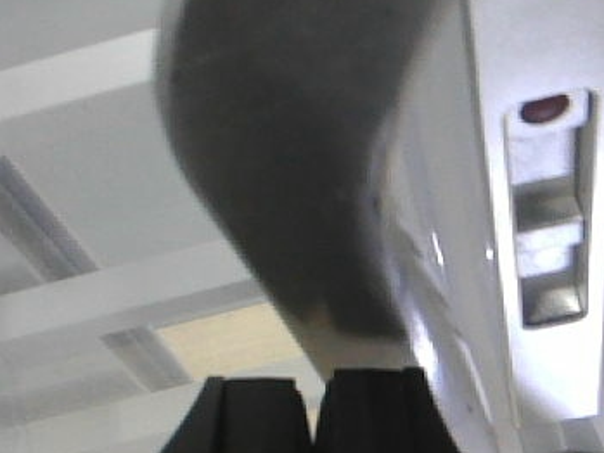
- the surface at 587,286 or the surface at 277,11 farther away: surface at 587,286
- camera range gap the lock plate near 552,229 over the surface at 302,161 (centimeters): 5.5
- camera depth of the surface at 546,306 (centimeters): 17.8
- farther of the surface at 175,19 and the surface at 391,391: surface at 391,391
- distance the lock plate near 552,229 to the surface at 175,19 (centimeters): 9.3
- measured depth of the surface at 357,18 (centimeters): 8.7
